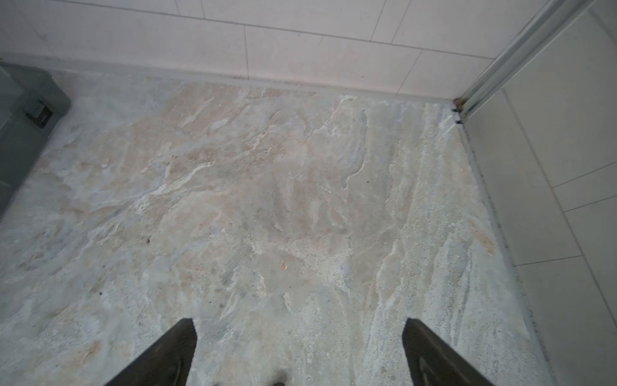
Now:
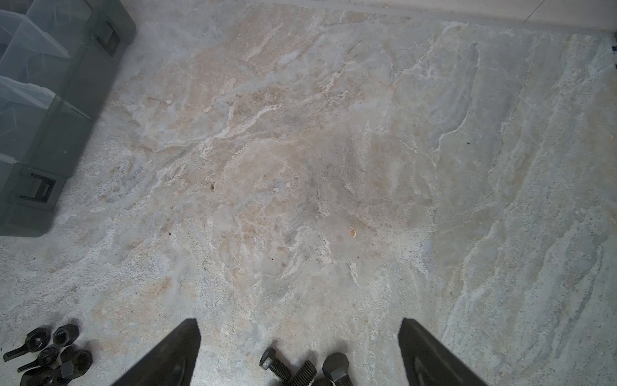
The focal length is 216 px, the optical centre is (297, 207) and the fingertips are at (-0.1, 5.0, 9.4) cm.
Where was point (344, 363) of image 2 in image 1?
out of view
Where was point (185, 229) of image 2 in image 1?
[118, 286]
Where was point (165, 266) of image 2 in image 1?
[94, 329]
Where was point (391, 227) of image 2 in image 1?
[316, 256]
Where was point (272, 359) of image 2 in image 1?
out of view
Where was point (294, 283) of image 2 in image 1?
[232, 322]
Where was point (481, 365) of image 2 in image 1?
[401, 365]
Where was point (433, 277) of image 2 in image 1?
[354, 294]
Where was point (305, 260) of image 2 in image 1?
[242, 298]
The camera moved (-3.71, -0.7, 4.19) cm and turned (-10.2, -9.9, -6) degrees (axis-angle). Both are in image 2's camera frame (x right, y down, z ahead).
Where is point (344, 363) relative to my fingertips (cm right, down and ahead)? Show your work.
Match in image 1: out of view, so can't triangulate
Estimated depth ≈ 21.5 cm
Right of the camera ≈ 4.7 cm
Down from the camera ≈ 14.4 cm
From the fingertips = (right, down, depth) − fingertips = (4.7, 14.4, 21.5) − (-0.1, 5.0, 9.4) = (4.8, 9.4, 12.1) cm
If I closed now, would that point be between the fingertips? no
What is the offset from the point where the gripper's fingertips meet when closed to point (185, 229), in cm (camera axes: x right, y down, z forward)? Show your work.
Match in image 1: (118, 286)
Lens distortion: small
Without the rotation = (118, 286) rotated by (10.2, 9.9, 6) degrees = (174, 224)
Disparity in x = 174 − 185 = -11 px
Pixels from centre = 174 − 297 = -123 px
Depth = (focal length × move right − pixels from centre × move ahead) ÷ disparity = (216 × (-3.71) − (-123) × 4.19) ÷ (-11) = (-801.36 − (-515.37)) ÷ (-11) = -285.99 ÷ (-11) = 26.0 cm
Right of the camera ≈ -13.5 cm
Down from the camera ≈ 2.4 cm
From the fingertips = (right, down, depth) − fingertips = (-13.5, 2.4, 26.0) − (-0.1, 5.0, 9.4) = (-13.4, -2.6, 16.6) cm
If I closed now, would that point be between the fingertips? no
